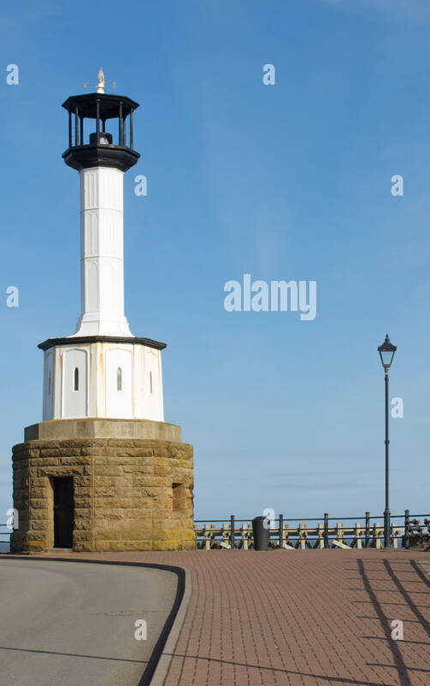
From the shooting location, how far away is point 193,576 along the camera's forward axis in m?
21.7

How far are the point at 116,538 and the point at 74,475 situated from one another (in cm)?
231

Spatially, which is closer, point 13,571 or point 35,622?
point 35,622

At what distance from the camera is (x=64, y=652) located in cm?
1282

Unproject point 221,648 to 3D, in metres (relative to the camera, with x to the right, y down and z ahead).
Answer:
(0.08, 3.47, 12.17)

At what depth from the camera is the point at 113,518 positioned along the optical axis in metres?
32.9

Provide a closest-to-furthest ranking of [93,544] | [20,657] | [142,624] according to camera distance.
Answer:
[20,657], [142,624], [93,544]

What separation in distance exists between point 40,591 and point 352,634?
9.37 m

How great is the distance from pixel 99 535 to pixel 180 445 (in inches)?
177

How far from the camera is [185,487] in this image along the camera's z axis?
3565 centimetres

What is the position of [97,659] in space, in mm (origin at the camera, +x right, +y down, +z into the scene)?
(-1331, 3580, 12236)

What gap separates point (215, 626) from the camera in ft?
46.2

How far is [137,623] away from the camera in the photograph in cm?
1529

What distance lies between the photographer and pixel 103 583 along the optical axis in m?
22.3

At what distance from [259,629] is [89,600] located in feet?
18.4

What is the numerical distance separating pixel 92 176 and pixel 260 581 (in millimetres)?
19975

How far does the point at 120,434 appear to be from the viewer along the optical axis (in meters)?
33.4

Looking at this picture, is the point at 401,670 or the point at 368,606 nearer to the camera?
the point at 401,670

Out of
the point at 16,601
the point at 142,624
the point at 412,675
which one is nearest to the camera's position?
the point at 412,675

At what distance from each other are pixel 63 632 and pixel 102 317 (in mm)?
21763

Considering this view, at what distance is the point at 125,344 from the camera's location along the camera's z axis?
35072 millimetres

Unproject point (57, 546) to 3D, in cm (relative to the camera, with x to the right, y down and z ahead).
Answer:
(-497, 644, 3427)

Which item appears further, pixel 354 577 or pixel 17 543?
pixel 17 543
